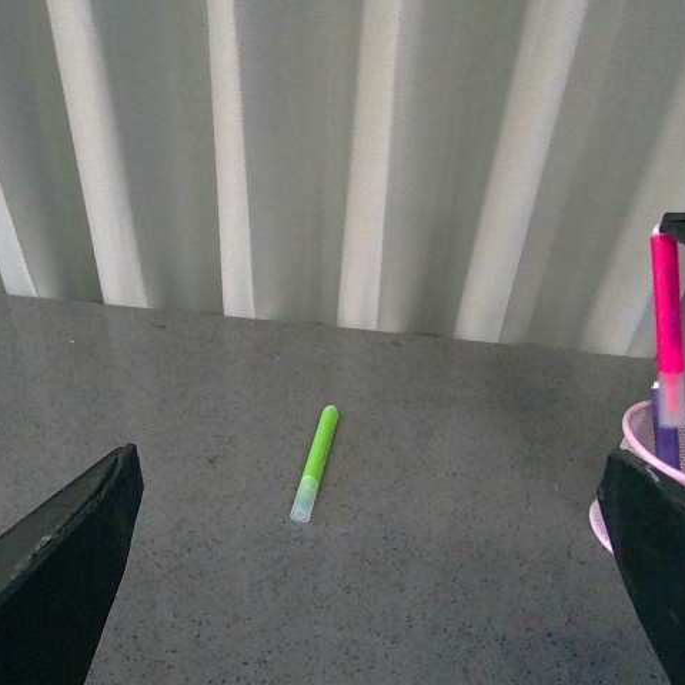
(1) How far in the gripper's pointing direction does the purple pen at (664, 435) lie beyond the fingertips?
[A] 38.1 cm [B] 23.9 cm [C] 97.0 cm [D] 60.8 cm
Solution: [B] 23.9 cm
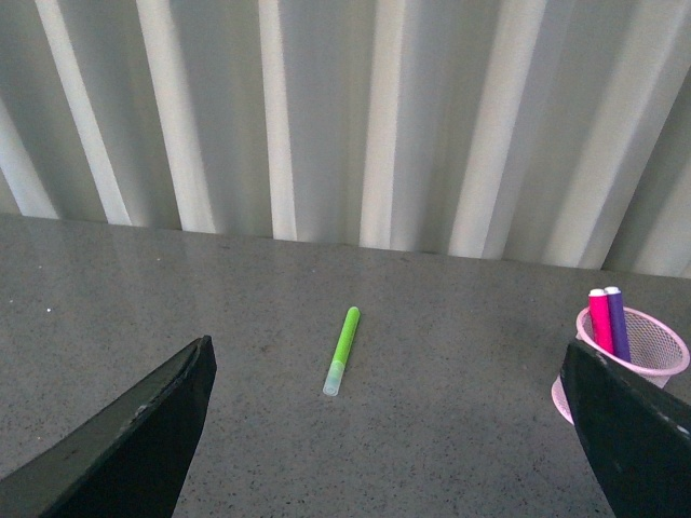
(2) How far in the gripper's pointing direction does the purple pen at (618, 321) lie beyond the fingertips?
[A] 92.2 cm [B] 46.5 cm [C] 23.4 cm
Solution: [C] 23.4 cm
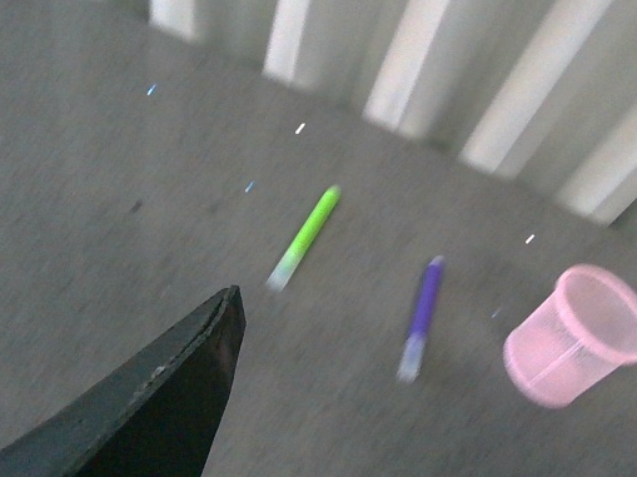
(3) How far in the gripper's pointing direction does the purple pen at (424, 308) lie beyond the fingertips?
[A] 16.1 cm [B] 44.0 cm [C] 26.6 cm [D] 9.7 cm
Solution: [C] 26.6 cm
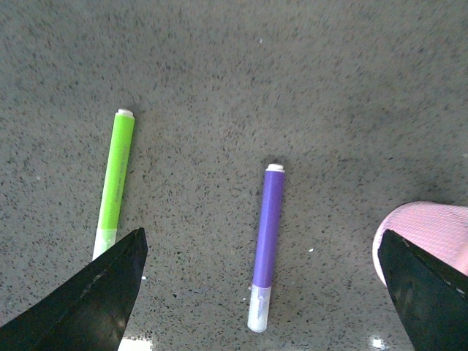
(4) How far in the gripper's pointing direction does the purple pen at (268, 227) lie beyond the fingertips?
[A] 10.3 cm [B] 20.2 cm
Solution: [A] 10.3 cm
